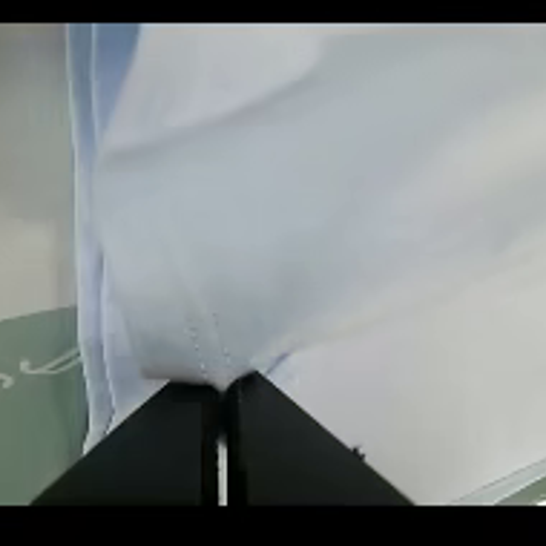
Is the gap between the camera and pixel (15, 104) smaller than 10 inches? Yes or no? Yes.
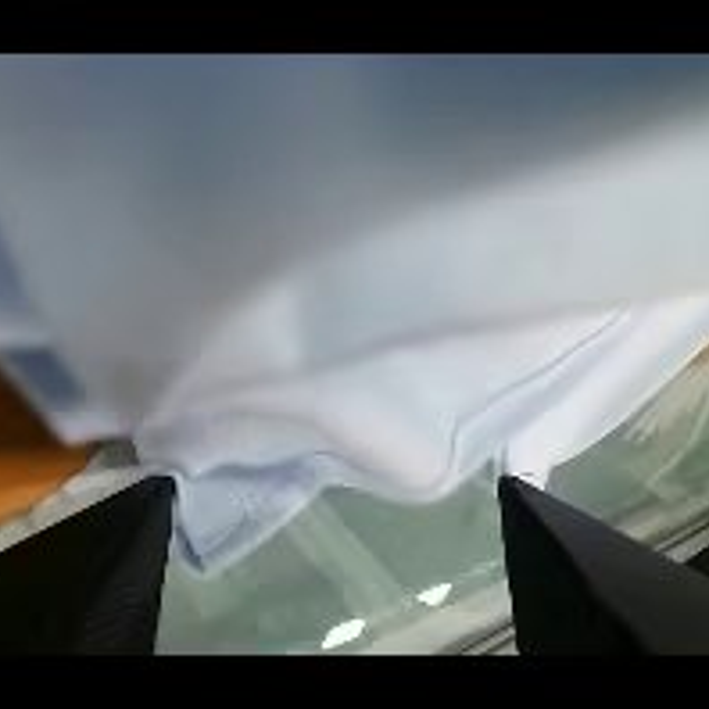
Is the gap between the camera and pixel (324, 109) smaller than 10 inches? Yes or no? Yes.
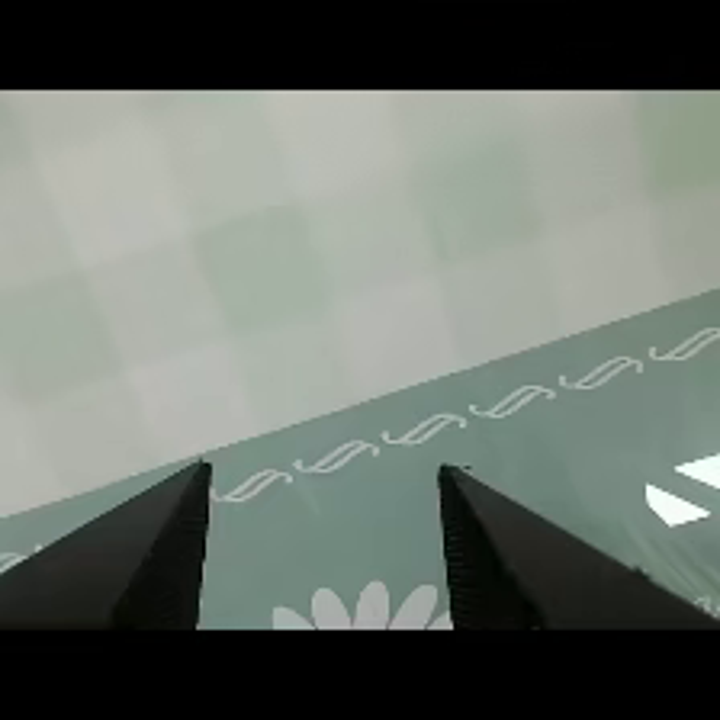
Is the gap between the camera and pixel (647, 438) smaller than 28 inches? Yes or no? Yes.
